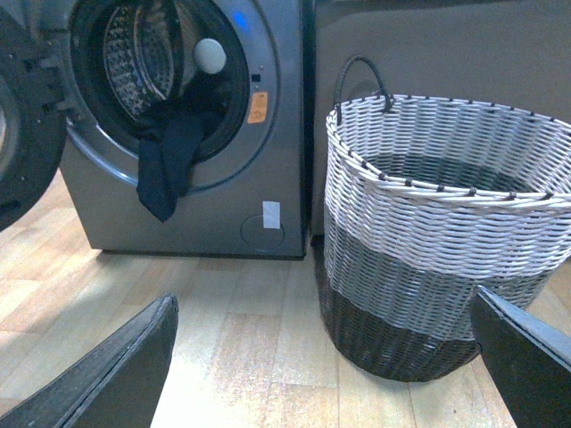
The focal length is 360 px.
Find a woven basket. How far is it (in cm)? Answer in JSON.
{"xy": [465, 229], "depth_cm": 44.2}
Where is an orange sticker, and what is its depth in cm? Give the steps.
Position in the image: (259, 111)
Edges: (256, 123), (262, 92)
Size in pixels = √((262 - 256)² + (123 - 92)²) = 32 px
Real size ≈ 6.3 cm
Distance = focal length · real size / size in pixels = 360 · 6.3 / 32 = 70.9 cm
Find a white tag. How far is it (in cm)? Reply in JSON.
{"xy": [272, 222], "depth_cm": 85.9}
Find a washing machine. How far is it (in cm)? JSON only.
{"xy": [256, 202], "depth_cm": 83.7}
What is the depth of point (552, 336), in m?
0.076
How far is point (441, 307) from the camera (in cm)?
51.6
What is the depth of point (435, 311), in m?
0.524
